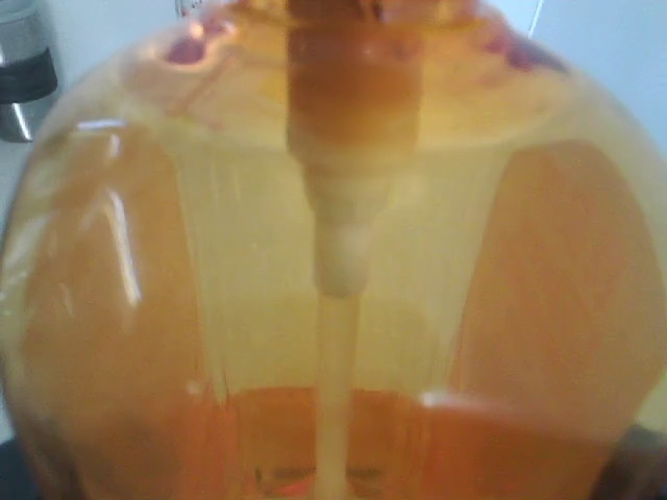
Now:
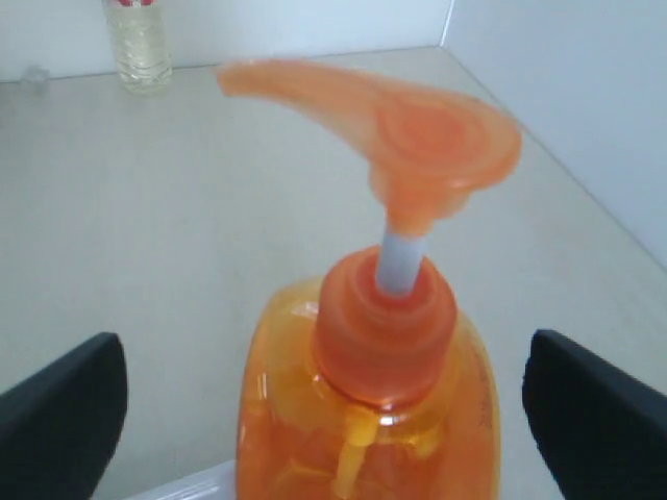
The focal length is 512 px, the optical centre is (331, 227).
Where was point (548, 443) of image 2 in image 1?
on the gripper
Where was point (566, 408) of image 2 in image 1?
on the gripper
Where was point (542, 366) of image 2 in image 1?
on the gripper
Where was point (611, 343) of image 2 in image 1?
out of view
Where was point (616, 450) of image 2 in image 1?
on the gripper
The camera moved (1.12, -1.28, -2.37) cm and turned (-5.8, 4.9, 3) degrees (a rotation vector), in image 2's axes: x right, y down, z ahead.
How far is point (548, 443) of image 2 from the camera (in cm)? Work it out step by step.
Same point in image 1: it moves with the camera, so can't triangulate
Estimated depth ≈ 9.8 cm
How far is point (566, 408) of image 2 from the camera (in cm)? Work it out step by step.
Same point in image 1: it moves with the camera, so can't triangulate
Estimated depth ≈ 9.2 cm
